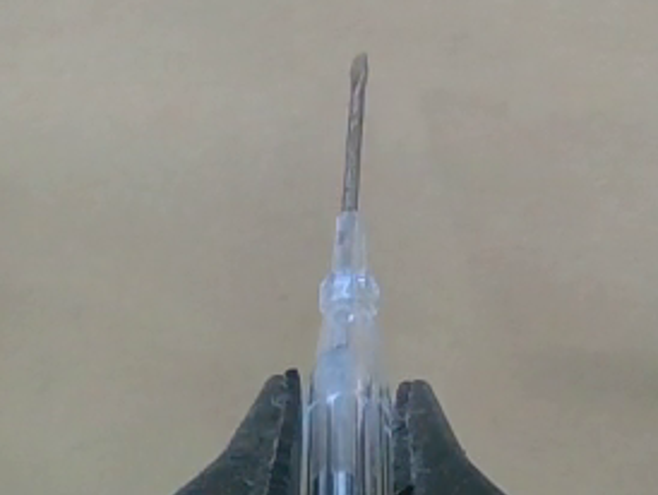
Operator: depth from camera for the surface at column 104, row 179
Give it in inches. Roughly is fine.
Robot: Approximately 10 in.
Operator: Quick one: depth of the surface at column 229, row 416? Give it in inches. Roughly is fine.
Robot: It's 10 in away.
Operator: What is the depth value of the surface at column 587, row 207? Give it in inches. Roughly is fine.
Robot: Approximately 9 in.
Operator: Measure how far the surface at column 229, row 416 and the surface at column 243, row 90 are from each other. Give it in inches. Roughly is fine.
Robot: 3 in
Operator: How far back from the lens is the surface at column 481, row 371? Give it in inches. Roughly is fine.
Robot: Around 9 in.
